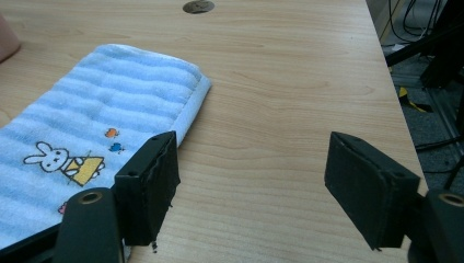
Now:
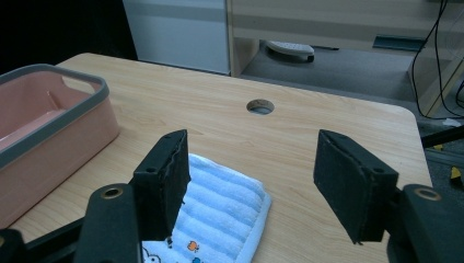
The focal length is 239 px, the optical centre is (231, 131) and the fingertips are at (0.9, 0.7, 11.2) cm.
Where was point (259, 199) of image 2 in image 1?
[194, 79]
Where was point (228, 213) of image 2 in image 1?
[155, 94]
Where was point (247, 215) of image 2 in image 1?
[179, 93]
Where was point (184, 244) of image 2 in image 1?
[100, 132]
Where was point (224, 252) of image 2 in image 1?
[150, 131]
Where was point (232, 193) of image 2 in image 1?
[160, 75]
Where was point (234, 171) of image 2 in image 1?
[162, 55]
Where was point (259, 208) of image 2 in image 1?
[194, 87]
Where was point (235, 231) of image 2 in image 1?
[164, 110]
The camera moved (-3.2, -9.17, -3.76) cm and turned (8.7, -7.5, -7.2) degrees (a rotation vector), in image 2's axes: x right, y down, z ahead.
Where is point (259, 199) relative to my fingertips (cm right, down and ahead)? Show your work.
In image 1: (194, 79)
Lens distortion: small
Without the rotation = (194, 79) rotated by (-8.7, 7.5, 7.2) degrees = (230, 114)
Parallax in y = 114 − 199 = -85 px
Pixels from centre = 114 − 131 = -17 px
Depth = (focal length × move down − pixels from centre × move ahead) / parallax = (239 × (-9.17) − (-17) × (-3.76)) / (-85) = (-2191.63 − 63.92) / (-85) = -2255.55 / (-85) = 26.5 cm
Right of the camera ≈ 3.2 cm
Down from the camera ≈ 7.7 cm
Offset = (right, down, depth) − fingertips = (3.2, 7.7, 26.5) − (0.9, 0.7, 11.2) = (2.3, 7.0, 15.3) cm
Between the fingers? no
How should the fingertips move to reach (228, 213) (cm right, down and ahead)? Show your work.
In image 1: (155, 94)
Lens distortion: small
Without the rotation = (155, 94) rotated by (-8.7, 7.5, 7.2) degrees = (192, 124)
Parallax in y = 124 − 213 = -89 px
Pixels from centre = 124 − 131 = -7 px
Depth = (focal length × move down − pixels from centre × move ahead) / parallax = (239 × (-9.17) − (-7) × (-3.76)) / (-89) = (-2191.63 − 26.32) / (-89) = -2217.95 / (-89) = 24.9 cm
Right of the camera = (x − centre x) × depth / focal length = (228 − 231) × 24.9 / 239 = -0.3 cm
Down from the camera = (y − centre y) × depth / focal length = (213 − 131) × 24.9 / 239 = 8.5 cm
Offset = (right, down, depth) − fingertips = (-0.3, 8.5, 24.9) − (0.9, 0.7, 11.2) = (-1.2, 7.8, 13.7) cm
Between the fingers? no
